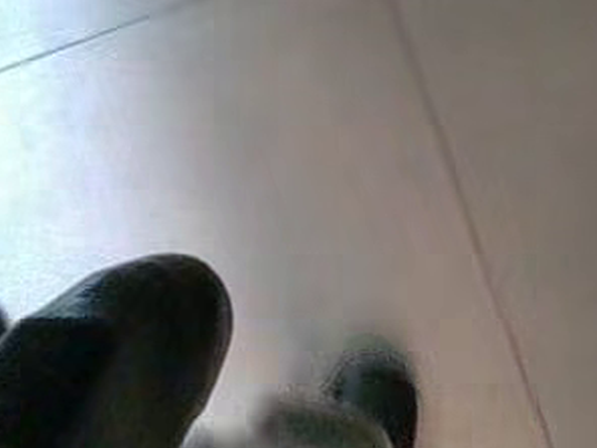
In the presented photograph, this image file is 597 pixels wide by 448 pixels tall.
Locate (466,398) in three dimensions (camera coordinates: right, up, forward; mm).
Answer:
(129, -134, 613)

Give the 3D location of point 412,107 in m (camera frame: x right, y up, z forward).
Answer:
(0.089, 0.090, 0.627)

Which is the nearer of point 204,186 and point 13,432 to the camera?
point 13,432

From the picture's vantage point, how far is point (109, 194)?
66.6 centimetres

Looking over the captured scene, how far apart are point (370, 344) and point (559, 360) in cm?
14.6

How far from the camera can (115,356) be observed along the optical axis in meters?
0.076

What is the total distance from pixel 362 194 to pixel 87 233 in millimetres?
219

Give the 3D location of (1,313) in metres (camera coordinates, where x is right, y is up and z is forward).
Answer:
(-0.231, -0.071, 0.677)

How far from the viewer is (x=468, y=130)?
2.031ft

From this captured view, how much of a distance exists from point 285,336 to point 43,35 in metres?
0.309

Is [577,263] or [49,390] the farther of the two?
[577,263]

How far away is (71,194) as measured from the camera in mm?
671

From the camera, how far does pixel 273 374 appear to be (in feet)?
2.093

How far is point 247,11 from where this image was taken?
652mm

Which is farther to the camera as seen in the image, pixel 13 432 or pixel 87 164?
pixel 87 164

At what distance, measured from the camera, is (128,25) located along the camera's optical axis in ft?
2.194

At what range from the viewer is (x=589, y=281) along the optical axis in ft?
1.972

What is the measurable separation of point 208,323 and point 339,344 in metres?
0.533

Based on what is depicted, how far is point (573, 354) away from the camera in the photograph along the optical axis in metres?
0.601

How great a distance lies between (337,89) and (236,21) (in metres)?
0.098

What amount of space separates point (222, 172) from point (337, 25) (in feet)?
0.481
